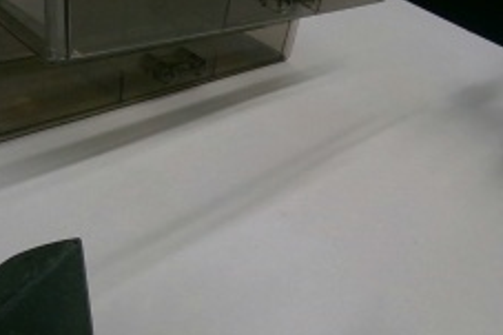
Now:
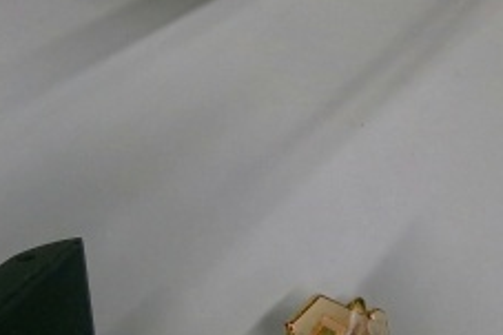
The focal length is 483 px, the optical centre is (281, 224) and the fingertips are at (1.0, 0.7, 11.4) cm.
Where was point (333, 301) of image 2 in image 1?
out of view
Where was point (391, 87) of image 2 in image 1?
[217, 223]
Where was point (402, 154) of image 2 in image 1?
[212, 270]
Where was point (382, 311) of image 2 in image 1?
out of view
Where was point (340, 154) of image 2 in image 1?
[154, 268]
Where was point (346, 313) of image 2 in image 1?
out of view
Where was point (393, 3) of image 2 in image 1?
[239, 165]
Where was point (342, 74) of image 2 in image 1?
[176, 212]
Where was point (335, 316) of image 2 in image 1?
out of view
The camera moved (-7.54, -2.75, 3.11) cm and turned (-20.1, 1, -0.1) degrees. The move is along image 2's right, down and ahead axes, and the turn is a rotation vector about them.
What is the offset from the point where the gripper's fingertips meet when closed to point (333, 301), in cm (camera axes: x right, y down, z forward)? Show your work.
Match in image 1: out of view, so can't triangulate
Estimated depth ≈ 12.4 cm
Right of the camera = (x − centre x) × depth / focal length = (333 − 281) × 12.4 / 483 = 1.3 cm
Down from the camera = (y − centre y) × depth / focal length = (301 − 224) × 12.4 / 483 = 2.0 cm
Offset = (right, down, depth) − fingertips = (1.3, 2.0, 12.4) − (1.0, 0.7, 11.4) = (0.3, 1.3, 1.0) cm
Would the fingertips close on that exact spot? maybe
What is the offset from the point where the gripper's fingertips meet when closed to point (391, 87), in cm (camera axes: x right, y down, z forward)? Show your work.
Match in image 1: (217, 223)
Lens distortion: small
Corrected for the turn = (217, 223) rotated by (20.1, -1, 0.1) degrees = (204, 46)
Parallax in x = 204 − 391 = -187 px
Pixels from centre = 204 − 281 = -77 px
Depth = (focal length × move right − pixels from centre × move ahead) / parallax = (483 × (-7.54) − (-77) × 3.11) / (-187) = (-3641.82 − (-239.47)) / (-187) = -3402.35 / (-187) = 18.2 cm
Right of the camera = (x − centre x) × depth / focal length = (391 − 281) × 18.2 / 483 = 4.1 cm
Down from the camera = (y − centre y) × depth / focal length = (87 − 224) × 18.2 / 483 = -5.2 cm
Offset = (right, down, depth) − fingertips = (4.1, -5.2, 18.2) − (1.0, 0.7, 11.4) = (3.1, -5.9, 6.8) cm
Would the fingertips close on that exact spot? no
